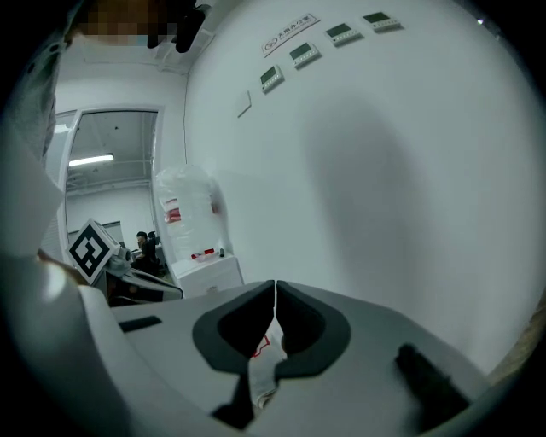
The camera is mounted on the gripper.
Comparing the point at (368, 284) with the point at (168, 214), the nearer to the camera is the point at (368, 284).
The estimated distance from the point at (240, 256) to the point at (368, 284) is 52.6 cm.
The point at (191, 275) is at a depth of 45.3 cm.
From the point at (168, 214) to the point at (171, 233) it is 9.1 cm.
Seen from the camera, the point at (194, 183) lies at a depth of 53.7 cm.
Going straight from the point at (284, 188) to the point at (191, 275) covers 50.2 cm.
